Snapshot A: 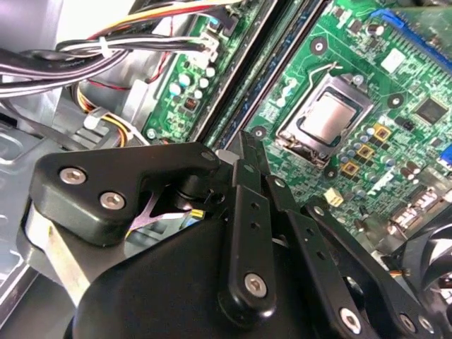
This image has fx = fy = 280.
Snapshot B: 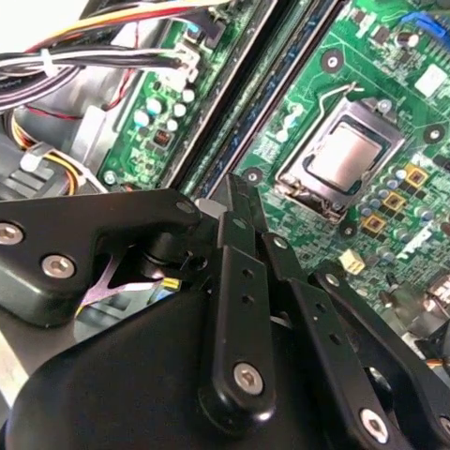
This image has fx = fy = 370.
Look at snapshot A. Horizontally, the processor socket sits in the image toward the right.
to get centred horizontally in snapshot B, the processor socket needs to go left.
